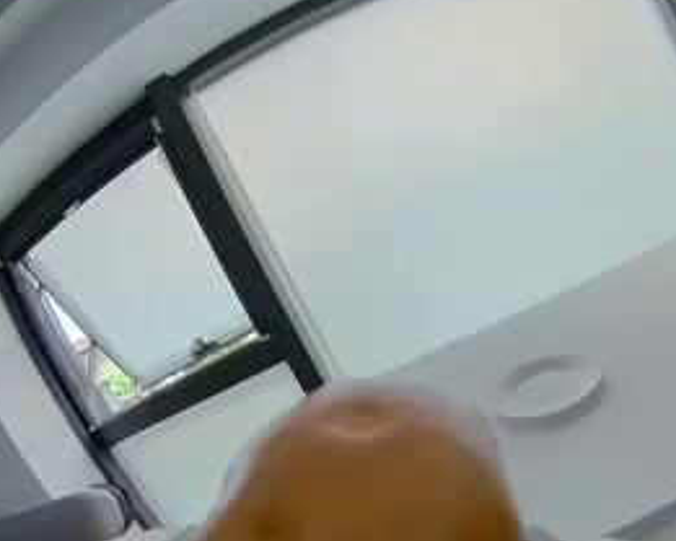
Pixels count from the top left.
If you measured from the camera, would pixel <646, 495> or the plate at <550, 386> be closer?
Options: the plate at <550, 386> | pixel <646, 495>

pixel <646, 495>

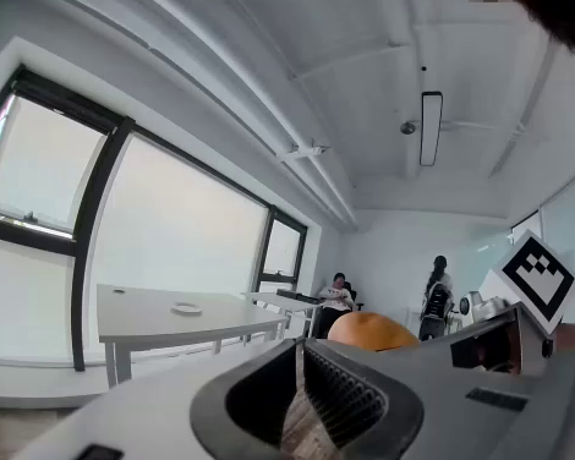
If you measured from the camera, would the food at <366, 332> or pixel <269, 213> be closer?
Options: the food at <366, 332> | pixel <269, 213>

the food at <366, 332>

